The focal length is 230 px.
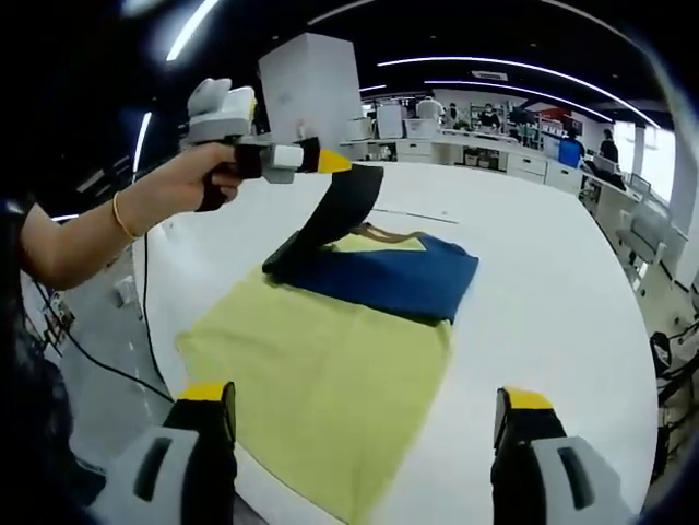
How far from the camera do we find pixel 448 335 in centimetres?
24.5

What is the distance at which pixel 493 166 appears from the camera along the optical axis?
343.8 cm

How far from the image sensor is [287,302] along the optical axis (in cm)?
32.3

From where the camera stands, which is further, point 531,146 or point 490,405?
point 531,146

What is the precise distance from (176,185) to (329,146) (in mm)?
2983

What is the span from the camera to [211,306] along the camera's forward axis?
34.8 cm

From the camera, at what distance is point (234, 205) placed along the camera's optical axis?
85.7 centimetres

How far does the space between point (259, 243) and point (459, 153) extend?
428.6 centimetres

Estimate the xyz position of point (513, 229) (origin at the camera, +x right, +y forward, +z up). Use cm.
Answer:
(33.6, 41.8, 11.3)

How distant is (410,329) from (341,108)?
3461 mm

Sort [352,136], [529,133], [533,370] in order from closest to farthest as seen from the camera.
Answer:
[533,370] → [352,136] → [529,133]

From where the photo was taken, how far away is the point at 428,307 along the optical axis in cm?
27.5

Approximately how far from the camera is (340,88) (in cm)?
250.4

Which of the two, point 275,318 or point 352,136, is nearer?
point 275,318

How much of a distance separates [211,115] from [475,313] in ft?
1.210

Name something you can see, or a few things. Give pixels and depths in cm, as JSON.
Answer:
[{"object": "dark sleeve", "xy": [332, 220], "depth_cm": 28.1}, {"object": "blue sleeve", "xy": [394, 279], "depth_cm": 32.6}, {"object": "garment", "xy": [362, 328], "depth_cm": 27.2}, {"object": "white table", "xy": [546, 286], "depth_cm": 28.0}]

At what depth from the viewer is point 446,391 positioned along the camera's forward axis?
199 mm

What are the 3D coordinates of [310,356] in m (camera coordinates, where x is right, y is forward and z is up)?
(-0.057, 0.249, -0.086)
